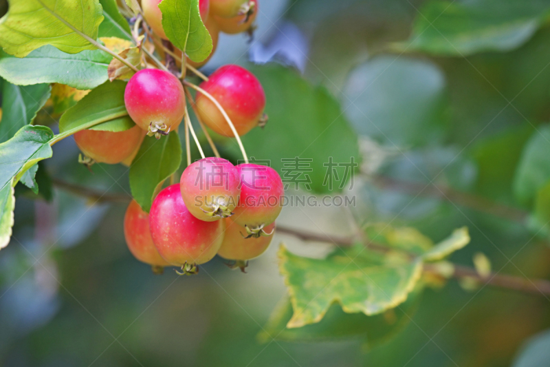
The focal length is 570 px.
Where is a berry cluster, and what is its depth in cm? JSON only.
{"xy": [207, 217], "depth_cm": 15.5}
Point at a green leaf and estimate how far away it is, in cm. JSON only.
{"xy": [362, 273], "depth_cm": 23.7}
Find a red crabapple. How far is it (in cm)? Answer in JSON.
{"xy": [182, 231], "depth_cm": 15.9}
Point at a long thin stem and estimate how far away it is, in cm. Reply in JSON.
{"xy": [224, 116], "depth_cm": 17.1}
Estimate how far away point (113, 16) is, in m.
0.18
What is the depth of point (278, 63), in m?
0.26
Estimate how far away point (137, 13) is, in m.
0.17
